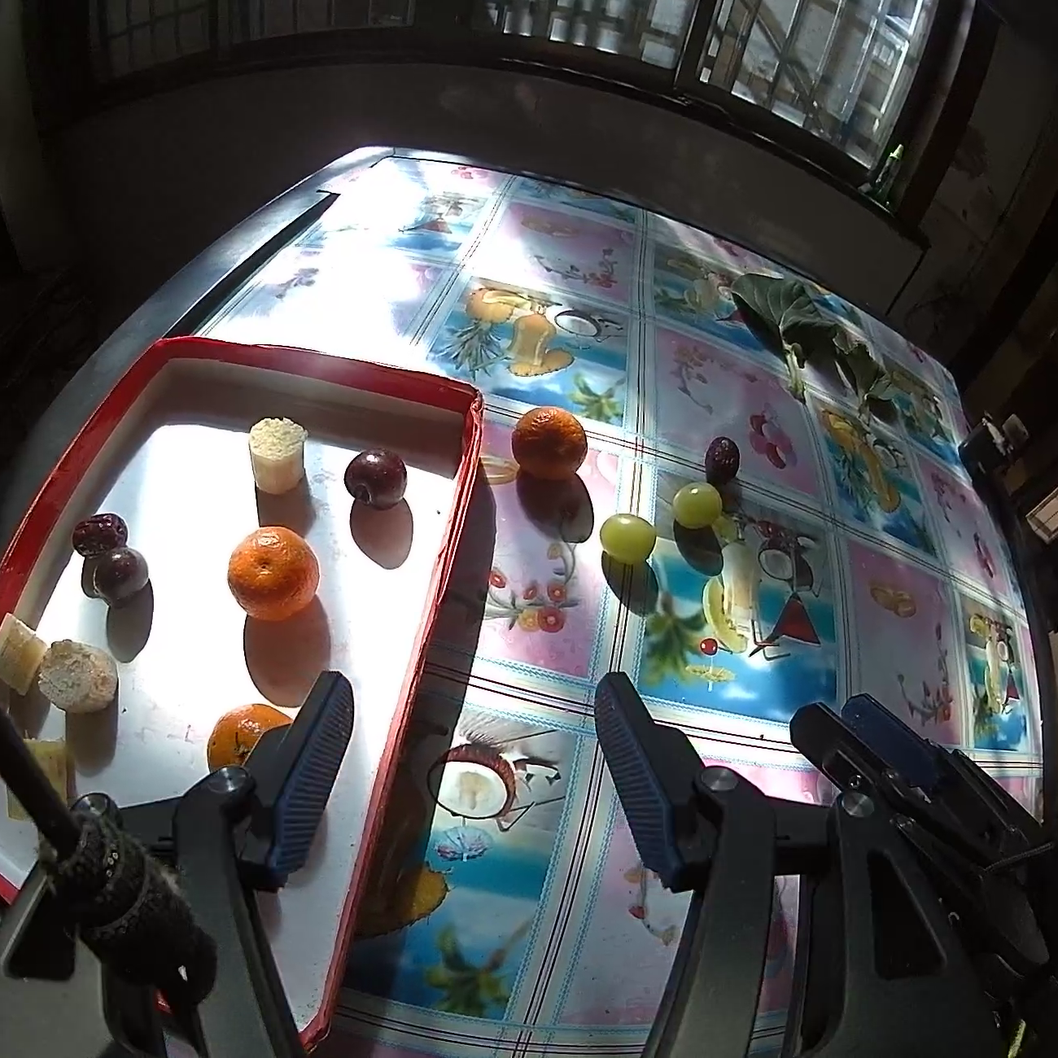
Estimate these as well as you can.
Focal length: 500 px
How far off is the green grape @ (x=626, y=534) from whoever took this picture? That's 22.0cm.
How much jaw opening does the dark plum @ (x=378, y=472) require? That'd be about 2.7cm.
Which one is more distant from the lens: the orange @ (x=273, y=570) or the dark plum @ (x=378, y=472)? The dark plum lies farther out.
